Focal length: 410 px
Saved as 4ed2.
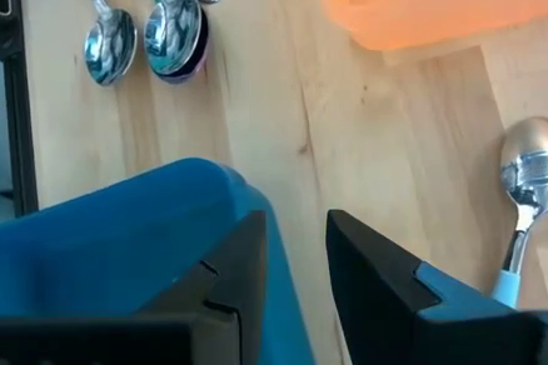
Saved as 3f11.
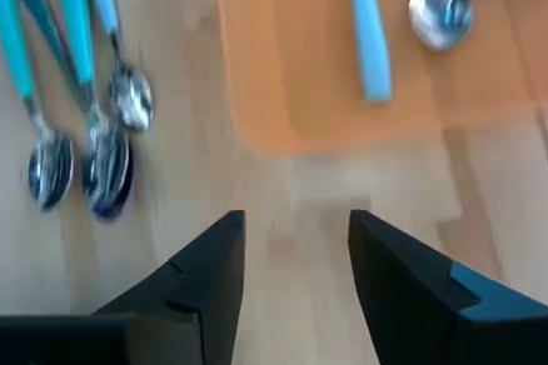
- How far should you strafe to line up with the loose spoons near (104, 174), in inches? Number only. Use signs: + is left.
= 4.3
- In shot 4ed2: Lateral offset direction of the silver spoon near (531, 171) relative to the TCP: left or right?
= right
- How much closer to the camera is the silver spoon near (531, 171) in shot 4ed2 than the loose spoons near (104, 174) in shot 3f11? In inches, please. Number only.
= 2.7
